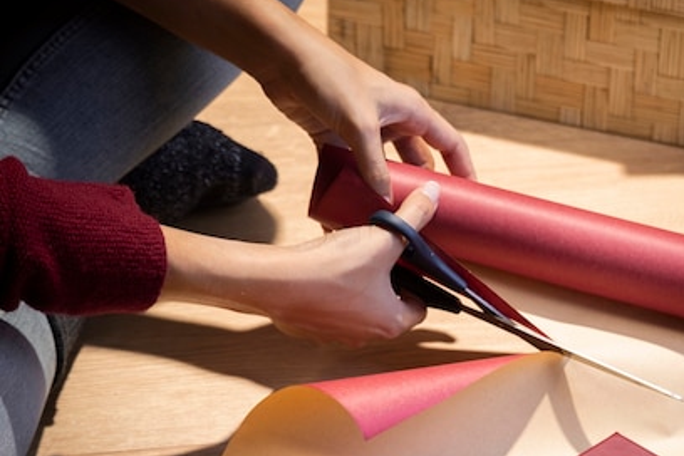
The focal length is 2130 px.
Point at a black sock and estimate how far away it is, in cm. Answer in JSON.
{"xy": [198, 173], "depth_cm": 135.5}
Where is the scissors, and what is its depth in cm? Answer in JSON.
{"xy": [487, 304], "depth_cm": 117.7}
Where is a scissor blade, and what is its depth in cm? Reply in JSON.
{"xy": [565, 351], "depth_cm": 118.7}
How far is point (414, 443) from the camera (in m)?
1.128
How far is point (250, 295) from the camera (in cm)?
111.7
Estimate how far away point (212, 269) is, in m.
1.095
